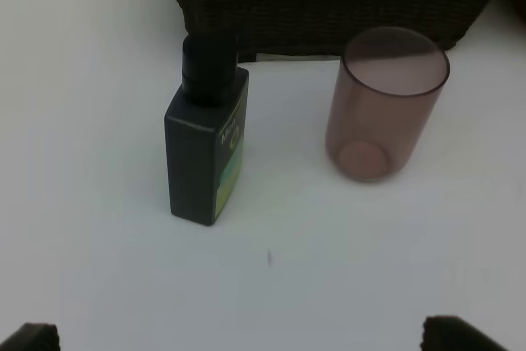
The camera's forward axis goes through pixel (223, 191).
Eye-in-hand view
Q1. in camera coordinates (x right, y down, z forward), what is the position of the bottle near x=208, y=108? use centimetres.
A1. (-0.9, -4.7, 34.7)

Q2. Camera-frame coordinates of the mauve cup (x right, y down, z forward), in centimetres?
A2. (11.6, -8.2, 41.4)

